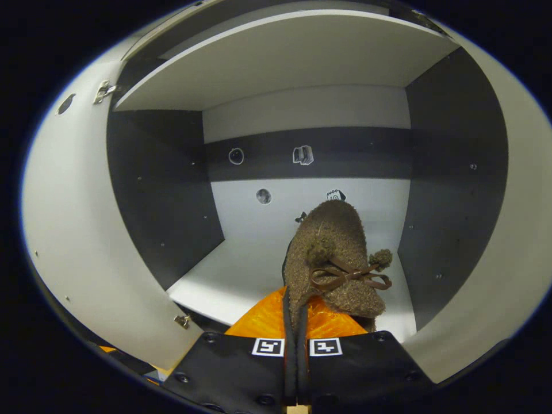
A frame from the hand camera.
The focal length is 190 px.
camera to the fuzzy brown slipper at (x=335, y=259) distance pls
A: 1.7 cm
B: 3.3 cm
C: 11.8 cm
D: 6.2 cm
C
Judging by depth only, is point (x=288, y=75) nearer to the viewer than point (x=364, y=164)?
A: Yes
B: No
A
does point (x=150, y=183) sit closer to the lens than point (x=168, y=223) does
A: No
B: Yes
B
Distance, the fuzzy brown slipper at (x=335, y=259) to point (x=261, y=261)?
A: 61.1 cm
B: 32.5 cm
B
